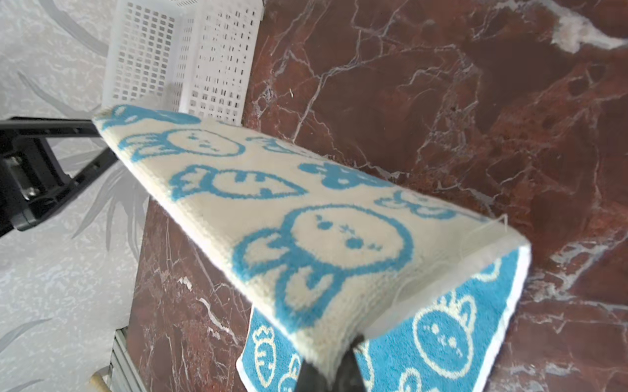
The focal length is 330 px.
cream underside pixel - 299,217
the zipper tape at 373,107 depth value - Not found.
